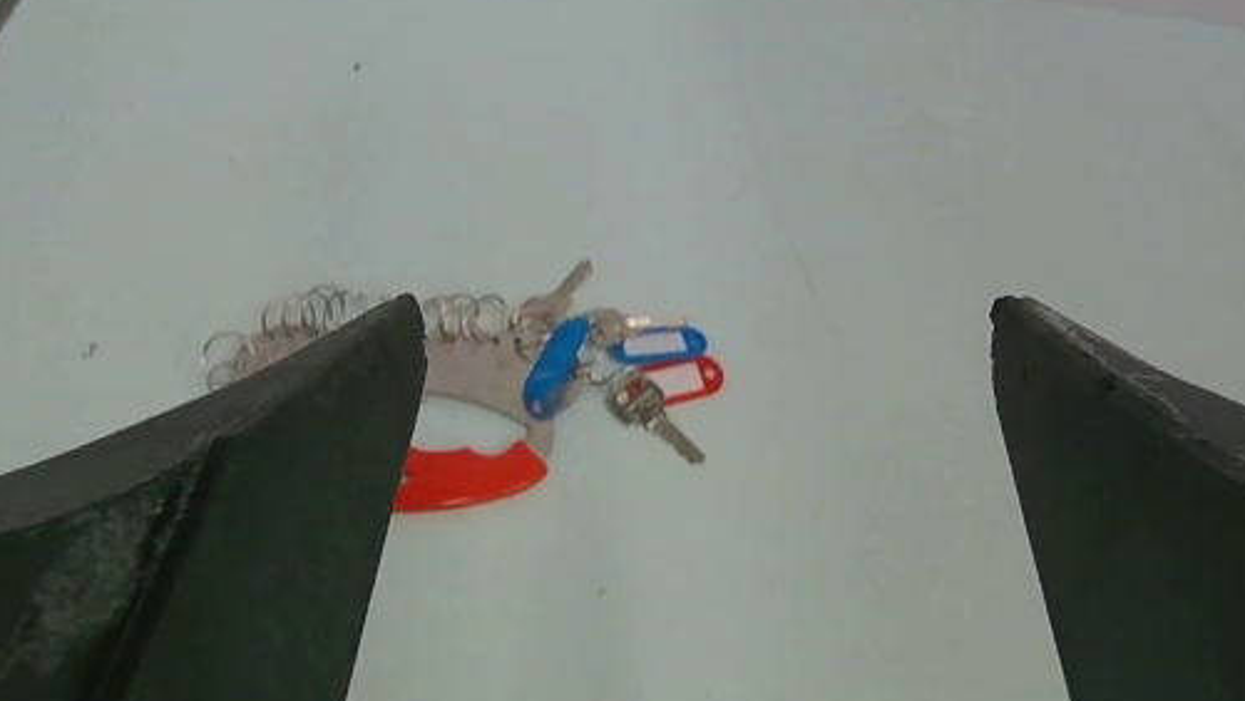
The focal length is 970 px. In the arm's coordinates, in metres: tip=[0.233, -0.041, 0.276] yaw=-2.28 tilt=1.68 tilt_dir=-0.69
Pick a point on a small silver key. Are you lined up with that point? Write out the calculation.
Small silver key: pixel (637, 401)
Spot straight below the gripper: below the image
Gap right in the image ≈ 0.020 m
Gap up in the image ≈ 0.162 m
Image right, in the arm's axes = (cos(yaw), sin(yaw)) = (cos(-2.28), sin(-2.28)) = (-0.651, -0.759)
Image up, in the arm's axes = (-sin(yaw), cos(yaw)) = (0.759, -0.651)
Move = gap right × image right + gap up × image up = 0.020 × (-0.651, -0.759) + 0.162 × (0.759, -0.651) = (0.110, -0.121) m
Target = tip + move = (0.233, -0.041) + (0.110, -0.121) = (0.343, -0.162) m
Distance to move = √(0.110² + (-0.121)²) = 0.164 m
Lined up (within 0.02 m)? 0.164 ≥ 0.02, so no
